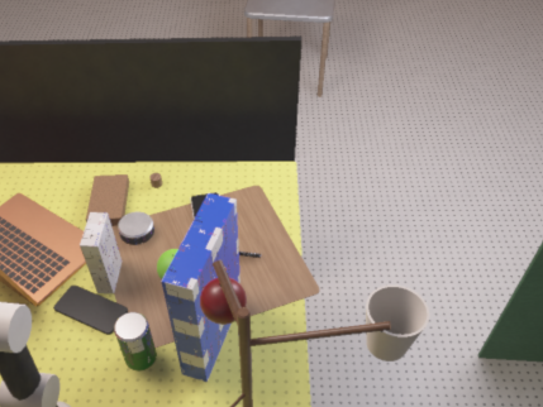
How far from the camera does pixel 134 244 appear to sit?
1.35 meters

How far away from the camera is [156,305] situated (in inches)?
48.79

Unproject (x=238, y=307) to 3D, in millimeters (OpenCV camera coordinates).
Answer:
(-41, 132, 716)

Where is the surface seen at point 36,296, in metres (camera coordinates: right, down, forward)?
(-0.523, 0.206, 1.236)

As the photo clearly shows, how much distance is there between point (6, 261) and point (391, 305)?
95.1cm

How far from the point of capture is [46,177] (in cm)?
152.2

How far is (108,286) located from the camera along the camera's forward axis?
1237 millimetres

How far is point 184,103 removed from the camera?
5.408 feet

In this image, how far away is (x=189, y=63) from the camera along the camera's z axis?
1.56m

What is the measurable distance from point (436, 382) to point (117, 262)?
4.187 ft

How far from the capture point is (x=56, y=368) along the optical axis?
1130mm

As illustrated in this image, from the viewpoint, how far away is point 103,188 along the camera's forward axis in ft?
4.76

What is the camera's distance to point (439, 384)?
2002mm

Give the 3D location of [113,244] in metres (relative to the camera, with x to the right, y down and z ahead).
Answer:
(-0.350, 0.091, 1.248)

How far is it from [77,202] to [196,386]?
24.18 inches
